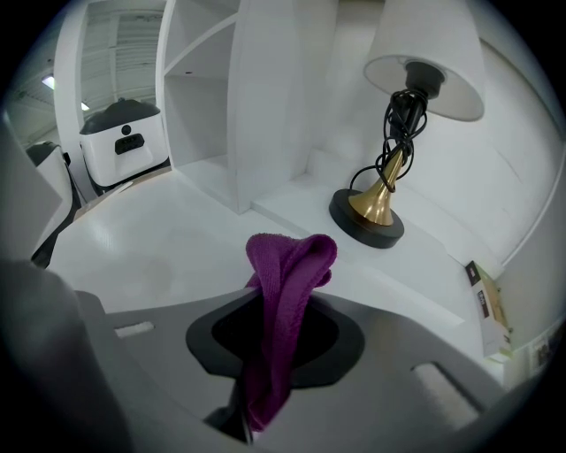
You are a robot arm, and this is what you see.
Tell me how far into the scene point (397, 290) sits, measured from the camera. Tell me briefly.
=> I'd estimate 129 mm.
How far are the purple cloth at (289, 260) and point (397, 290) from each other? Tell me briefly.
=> Roughly 159 mm.
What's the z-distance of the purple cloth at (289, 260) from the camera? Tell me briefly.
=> Approximately 94 mm.
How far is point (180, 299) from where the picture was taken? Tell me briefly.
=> 100 mm.
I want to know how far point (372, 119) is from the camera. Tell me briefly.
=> Maybe 205 mm.
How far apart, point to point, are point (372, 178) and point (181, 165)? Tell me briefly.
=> About 478 mm, straight-line.
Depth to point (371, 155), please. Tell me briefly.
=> Roughly 243 mm from the viewpoint.
